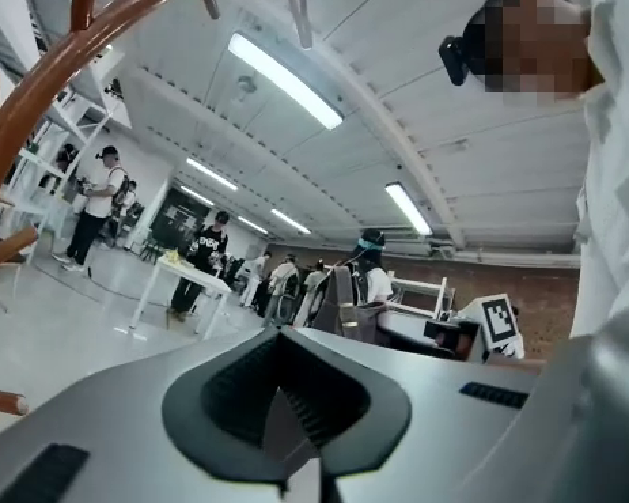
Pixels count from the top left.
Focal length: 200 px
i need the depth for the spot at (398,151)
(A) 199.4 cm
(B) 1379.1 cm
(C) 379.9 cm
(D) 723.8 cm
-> A
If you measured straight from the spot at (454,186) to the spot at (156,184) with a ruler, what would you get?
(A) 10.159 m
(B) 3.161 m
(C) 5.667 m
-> C
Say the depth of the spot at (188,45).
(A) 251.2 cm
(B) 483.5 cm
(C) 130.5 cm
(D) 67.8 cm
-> C
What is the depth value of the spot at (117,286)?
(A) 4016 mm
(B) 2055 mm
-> B
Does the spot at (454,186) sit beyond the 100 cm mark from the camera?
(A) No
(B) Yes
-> B
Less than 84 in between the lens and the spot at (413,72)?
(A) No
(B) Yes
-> B
